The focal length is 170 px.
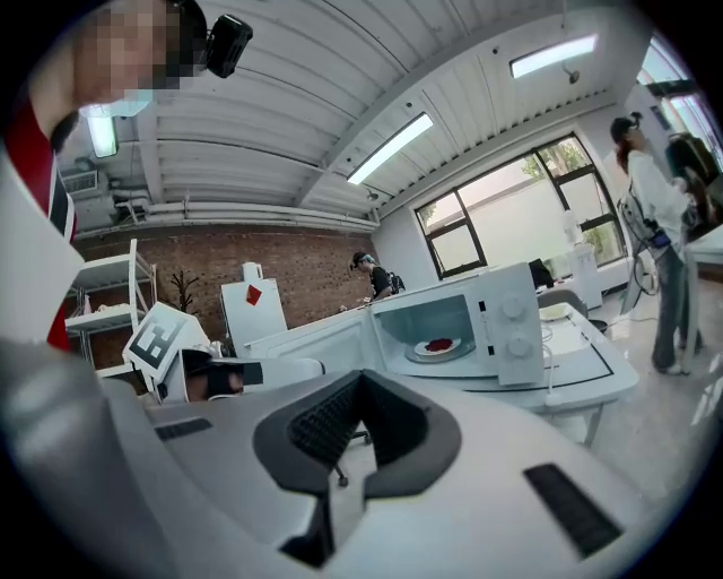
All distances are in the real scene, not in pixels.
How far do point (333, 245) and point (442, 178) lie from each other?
201.4 centimetres

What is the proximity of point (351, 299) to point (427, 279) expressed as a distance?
4.414 ft

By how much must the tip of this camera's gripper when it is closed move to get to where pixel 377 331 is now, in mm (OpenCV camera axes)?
(50, 72, 339)

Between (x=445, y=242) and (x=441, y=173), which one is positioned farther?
(x=445, y=242)

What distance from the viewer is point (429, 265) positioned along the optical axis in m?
2.77

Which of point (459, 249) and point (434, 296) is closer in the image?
point (434, 296)

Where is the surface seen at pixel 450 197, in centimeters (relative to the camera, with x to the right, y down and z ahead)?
(148.0, -147.6, 248.3)

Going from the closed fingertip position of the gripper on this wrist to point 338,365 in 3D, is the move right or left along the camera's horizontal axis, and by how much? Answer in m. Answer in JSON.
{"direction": "left", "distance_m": 0.043}

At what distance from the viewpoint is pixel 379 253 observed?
3.40 metres

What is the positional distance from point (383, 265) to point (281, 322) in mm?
2427

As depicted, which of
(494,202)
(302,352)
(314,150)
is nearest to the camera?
(302,352)

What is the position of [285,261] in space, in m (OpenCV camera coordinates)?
(-0.970, -0.299, 2.041)

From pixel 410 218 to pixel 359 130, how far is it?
1880 mm

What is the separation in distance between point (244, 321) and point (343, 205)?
7.452 feet

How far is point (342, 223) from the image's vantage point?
2584 millimetres

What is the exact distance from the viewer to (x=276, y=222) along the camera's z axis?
6.358 feet

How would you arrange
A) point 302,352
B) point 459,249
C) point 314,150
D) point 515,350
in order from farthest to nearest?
point 459,249, point 314,150, point 302,352, point 515,350

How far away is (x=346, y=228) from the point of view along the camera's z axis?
2.85 metres

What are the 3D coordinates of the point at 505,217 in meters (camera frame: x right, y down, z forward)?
(2.093, -0.986, 1.949)

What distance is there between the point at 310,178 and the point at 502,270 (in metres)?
2.19

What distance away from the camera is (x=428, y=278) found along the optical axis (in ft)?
9.24

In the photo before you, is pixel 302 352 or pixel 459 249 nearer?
pixel 302 352

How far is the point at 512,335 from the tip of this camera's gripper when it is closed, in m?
0.26

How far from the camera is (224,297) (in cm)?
107.4

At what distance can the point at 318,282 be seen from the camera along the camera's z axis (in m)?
2.29

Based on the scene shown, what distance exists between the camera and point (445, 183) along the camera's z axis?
2.29m

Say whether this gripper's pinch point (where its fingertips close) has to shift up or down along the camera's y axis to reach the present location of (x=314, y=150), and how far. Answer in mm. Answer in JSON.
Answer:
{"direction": "up", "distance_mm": 1431}
